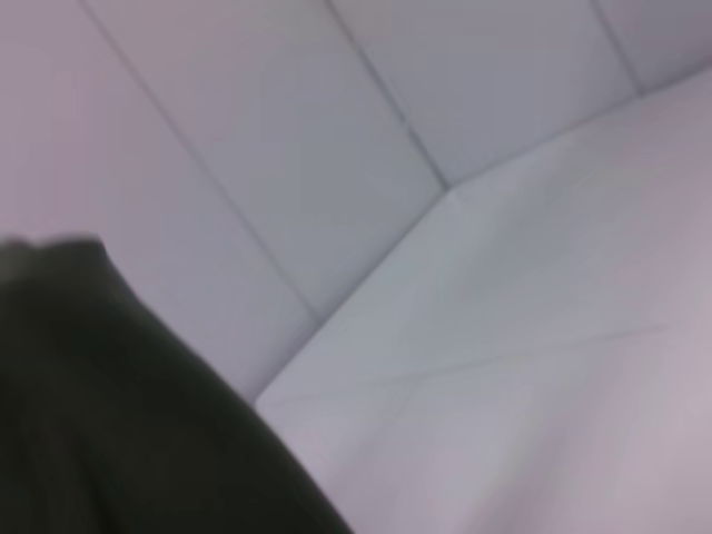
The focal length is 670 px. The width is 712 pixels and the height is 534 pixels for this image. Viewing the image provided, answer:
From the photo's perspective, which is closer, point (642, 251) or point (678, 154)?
point (642, 251)

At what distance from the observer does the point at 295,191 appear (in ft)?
3.685

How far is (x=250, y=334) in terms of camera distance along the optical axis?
3.372 feet

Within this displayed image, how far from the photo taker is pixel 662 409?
398mm

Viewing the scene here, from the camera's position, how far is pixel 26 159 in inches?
34.51

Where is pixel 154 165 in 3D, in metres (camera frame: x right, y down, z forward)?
(-0.301, -0.153, 0.980)

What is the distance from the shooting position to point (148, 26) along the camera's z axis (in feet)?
3.308

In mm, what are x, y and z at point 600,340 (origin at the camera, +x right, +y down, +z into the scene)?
(178, 52, 509)

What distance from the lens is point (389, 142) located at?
126.9 centimetres

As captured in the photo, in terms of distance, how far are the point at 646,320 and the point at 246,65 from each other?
817 mm

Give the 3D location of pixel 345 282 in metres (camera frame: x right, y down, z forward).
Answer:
(-0.029, 0.019, 1.155)

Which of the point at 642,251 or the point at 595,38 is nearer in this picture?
the point at 642,251

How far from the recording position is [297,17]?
1.182 meters

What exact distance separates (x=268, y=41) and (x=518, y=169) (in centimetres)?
46.9

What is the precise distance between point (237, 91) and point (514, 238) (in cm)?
52.3

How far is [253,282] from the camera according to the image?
3.432 feet

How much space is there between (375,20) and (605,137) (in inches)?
18.55

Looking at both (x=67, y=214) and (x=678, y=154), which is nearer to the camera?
(x=678, y=154)

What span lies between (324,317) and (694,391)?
762 millimetres

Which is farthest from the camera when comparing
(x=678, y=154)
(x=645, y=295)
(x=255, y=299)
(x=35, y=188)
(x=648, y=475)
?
(x=255, y=299)

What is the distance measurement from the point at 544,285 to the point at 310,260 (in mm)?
530

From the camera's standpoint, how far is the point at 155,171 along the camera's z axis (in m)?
0.980

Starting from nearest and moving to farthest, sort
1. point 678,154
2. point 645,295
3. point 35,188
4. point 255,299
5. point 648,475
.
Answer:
point 648,475, point 645,295, point 678,154, point 35,188, point 255,299
